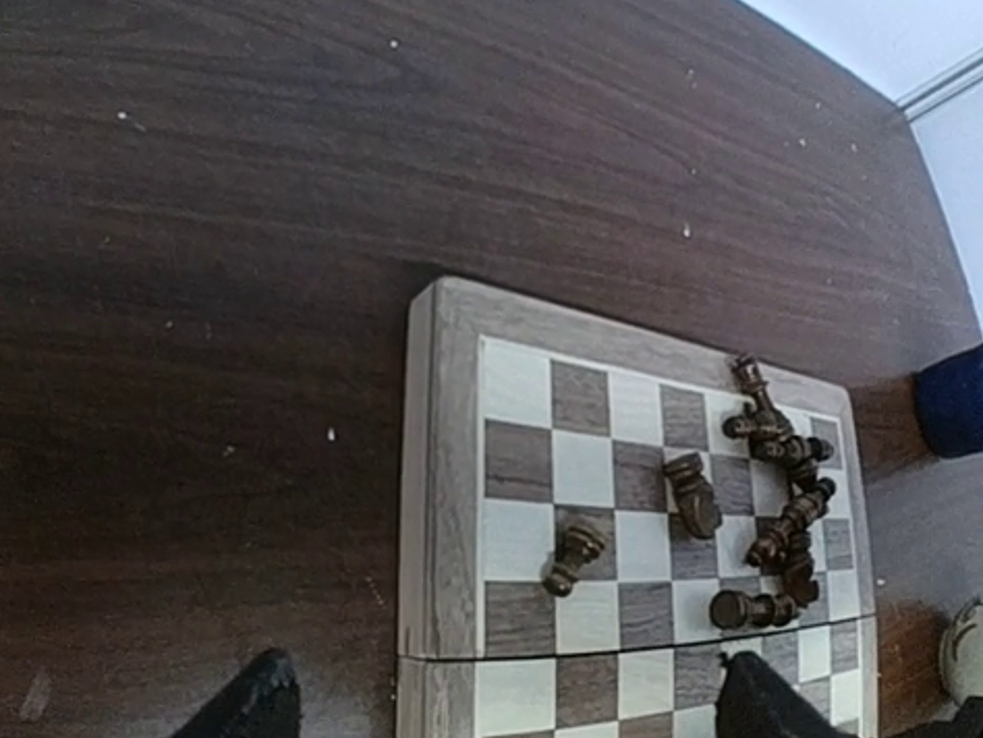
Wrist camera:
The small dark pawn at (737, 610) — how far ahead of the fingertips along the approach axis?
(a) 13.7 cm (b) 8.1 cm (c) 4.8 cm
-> a
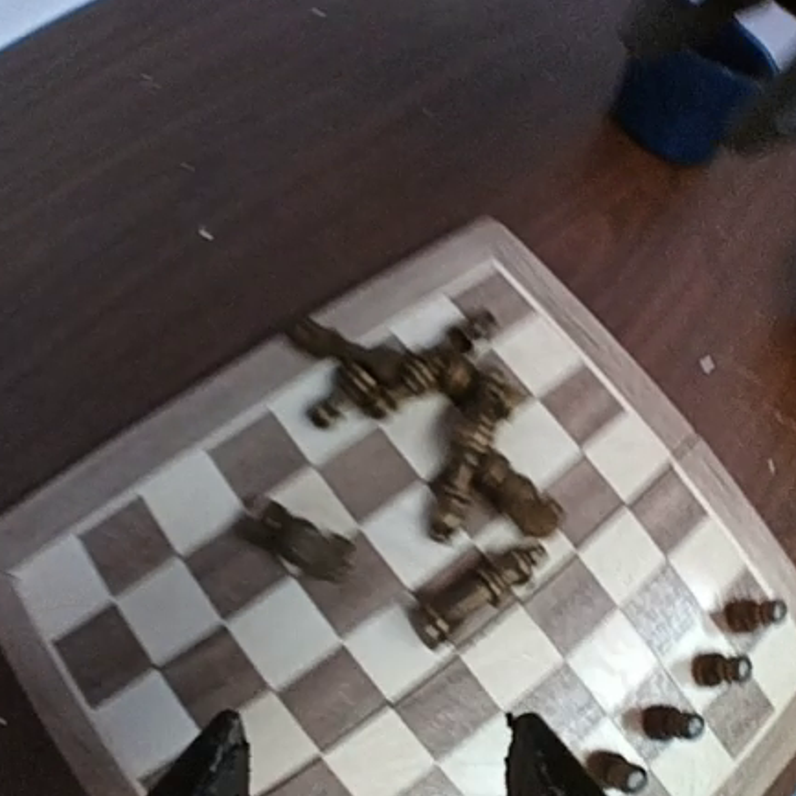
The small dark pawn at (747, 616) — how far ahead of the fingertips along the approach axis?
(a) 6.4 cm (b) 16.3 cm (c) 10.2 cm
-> c
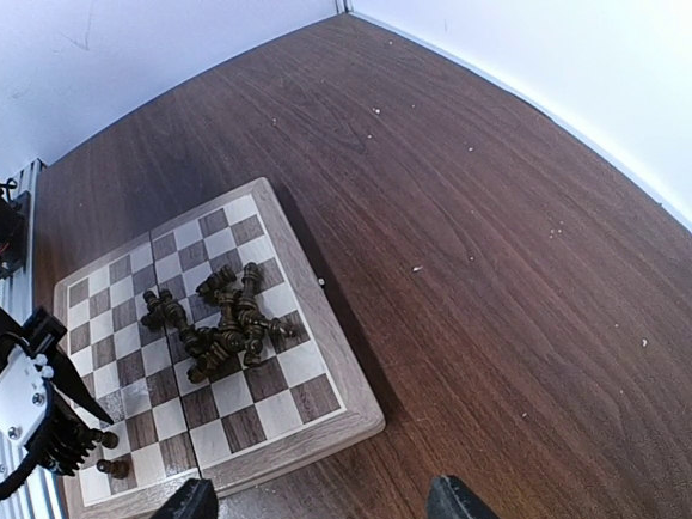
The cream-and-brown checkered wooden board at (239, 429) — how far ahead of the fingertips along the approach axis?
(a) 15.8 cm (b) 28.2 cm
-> a
